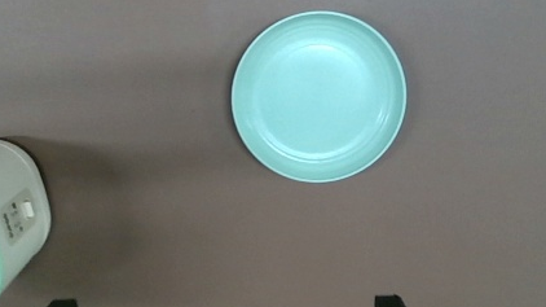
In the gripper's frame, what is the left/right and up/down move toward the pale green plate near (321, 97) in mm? 76 to the right and 24 up
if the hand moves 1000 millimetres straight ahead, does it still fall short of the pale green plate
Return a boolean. False
